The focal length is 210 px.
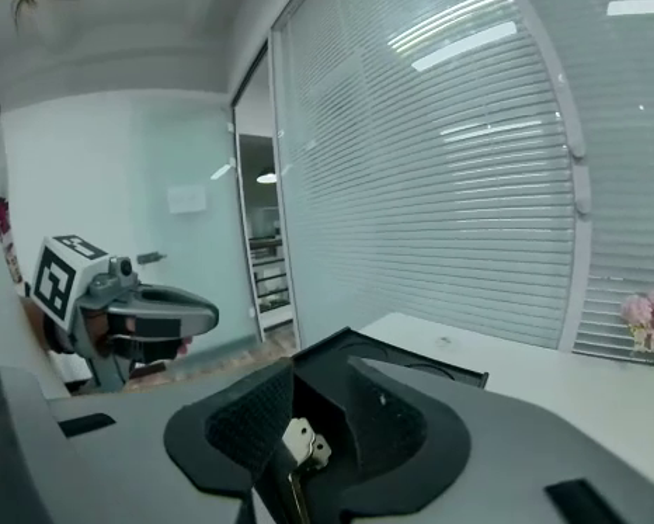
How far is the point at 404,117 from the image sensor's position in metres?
0.487

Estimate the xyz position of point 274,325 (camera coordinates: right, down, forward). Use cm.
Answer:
(-60.1, 73.1, 235.0)

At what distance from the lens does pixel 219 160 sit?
1.726 metres

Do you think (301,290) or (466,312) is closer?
(466,312)

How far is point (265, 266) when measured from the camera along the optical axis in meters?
2.408

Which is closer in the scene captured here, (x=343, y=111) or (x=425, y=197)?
(x=425, y=197)

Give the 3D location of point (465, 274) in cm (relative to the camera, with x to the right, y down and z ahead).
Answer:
(32.0, 3.0, 44.7)

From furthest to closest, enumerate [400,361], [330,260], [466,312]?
1. [330,260]
2. [466,312]
3. [400,361]

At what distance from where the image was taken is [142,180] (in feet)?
4.199

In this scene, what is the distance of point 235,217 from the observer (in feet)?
6.063

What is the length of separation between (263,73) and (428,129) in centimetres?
190.2

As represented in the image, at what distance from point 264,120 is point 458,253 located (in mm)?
2433

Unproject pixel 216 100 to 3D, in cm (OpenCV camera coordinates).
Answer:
(-107.9, -160.9, 164.1)

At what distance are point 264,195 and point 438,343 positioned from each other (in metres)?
2.321

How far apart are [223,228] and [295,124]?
1.226m

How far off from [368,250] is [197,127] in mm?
1980

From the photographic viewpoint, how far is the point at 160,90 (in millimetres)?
1265

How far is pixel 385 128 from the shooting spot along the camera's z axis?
1.783ft

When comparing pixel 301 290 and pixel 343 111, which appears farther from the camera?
pixel 301 290

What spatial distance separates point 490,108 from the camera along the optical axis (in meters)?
0.323

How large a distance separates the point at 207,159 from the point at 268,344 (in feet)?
6.439

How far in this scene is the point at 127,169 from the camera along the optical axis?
1189 mm

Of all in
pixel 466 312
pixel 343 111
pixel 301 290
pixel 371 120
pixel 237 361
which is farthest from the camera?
pixel 237 361
